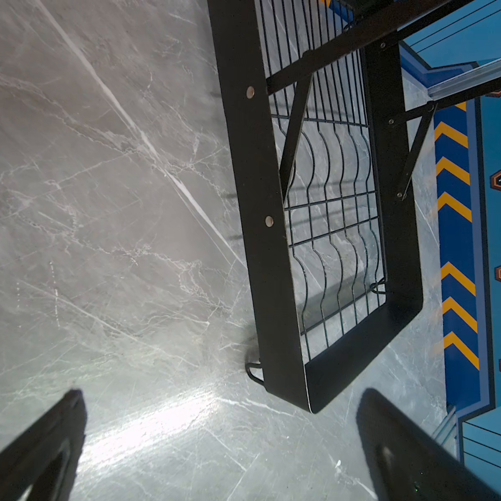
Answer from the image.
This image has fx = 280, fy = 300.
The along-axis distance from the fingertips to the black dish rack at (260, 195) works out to 15.7cm.
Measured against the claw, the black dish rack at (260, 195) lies right.
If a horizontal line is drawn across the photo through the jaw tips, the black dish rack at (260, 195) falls above it.
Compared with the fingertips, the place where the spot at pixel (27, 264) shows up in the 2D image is higher.
